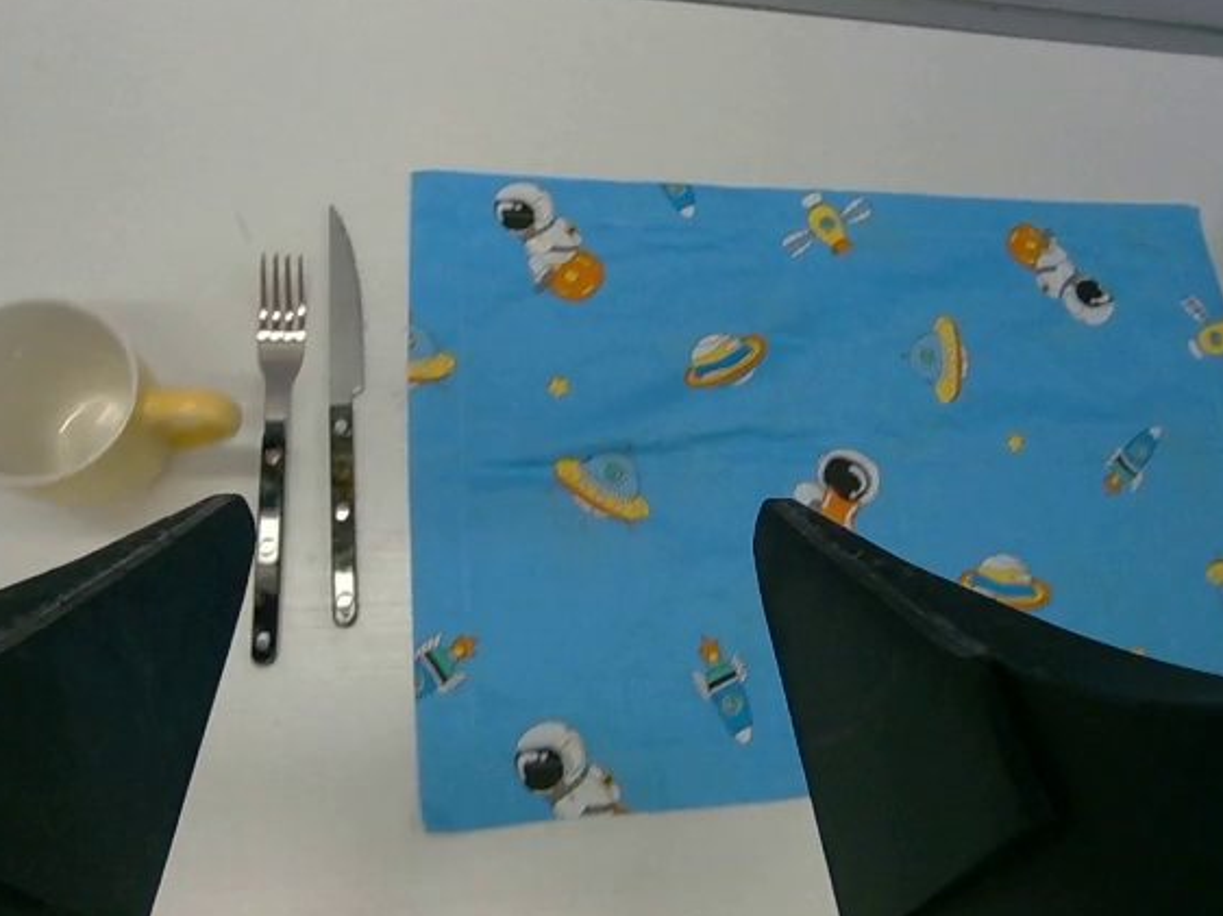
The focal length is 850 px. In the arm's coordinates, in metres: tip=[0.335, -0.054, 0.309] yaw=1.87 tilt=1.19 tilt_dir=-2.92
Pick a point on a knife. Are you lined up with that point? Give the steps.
Knife: at (342, 292)
Spot straight below the gripper: (424, 623)
Gap right in the picture ≈ -0.052 m
Gap up in the picture ≈ 0.177 m
Picture right, in the arm's axes = (cos(yaw), sin(yaw)) = (cos(1.87), sin(1.87)) = (-0.295, 0.956)
Picture up, in the arm's axes = (-sin(yaw), cos(yaw)) = (-0.956, -0.295)
Move = gap right · picture right + gap up · picture up = -0.052 · (-0.295, 0.956) + 0.177 · (-0.956, -0.295) = (-0.154, -0.102) m
Goal = tip + move = (0.335, -0.054) + (-0.154, -0.102) = (0.181, -0.156) m
Distance to move = √((-0.154)² + (-0.102)²) = 0.185 m
Lined up (within 0.02 m)? 0.185 ≥ 0.02, so no
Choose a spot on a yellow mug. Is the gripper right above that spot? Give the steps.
Yellow mug: at (48, 403)
Spot straight below the gripper: (424, 623)
Gap right in the picture ≈ -0.188 m
Gap up in the picture ≈ 0.101 m
Picture right, in the arm's axes = (cos(yaw), sin(yaw)) = (cos(1.87), sin(1.87)) = (-0.295, 0.956)
Picture up, in the arm's axes = (-sin(yaw), cos(yaw)) = (-0.956, -0.295)
Move = gap right · picture right + gap up · picture up = -0.188 · (-0.295, 0.956) + 0.101 · (-0.956, -0.295) = (-0.041, -0.210) m
Goal = tip + move = (0.335, -0.054) + (-0.041, -0.210) = (0.294, -0.264) m
Distance to move = √((-0.041)² + (-0.210)²) = 0.214 m
Lined up (within 0.02 m)? 0.214 ≥ 0.02, so no
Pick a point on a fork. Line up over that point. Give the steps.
Fork: at (279, 336)
Spot straight below the gripper: (424, 623)
Gap right in the picture ≈ -0.084 m
Gap up in the picture ≈ 0.149 m
Picture right, in the arm's axes = (cos(yaw), sin(yaw)) = (cos(1.87), sin(1.87)) = (-0.295, 0.956)
Picture up, in the arm's axes = (-sin(yaw), cos(yaw)) = (-0.956, -0.295)
Move = gap right · picture right + gap up · picture up = -0.084 · (-0.295, 0.956) + 0.149 · (-0.956, -0.295) = (-0.118, -0.124) m
Goal = tip + move = (0.335, -0.054) + (-0.118, -0.124) = (0.217, -0.178) m
Distance to move = √((-0.118)² + (-0.124)²) = 0.171 m
Already lined up (within 0.02 m)? 0.171 ≥ 0.02, so no
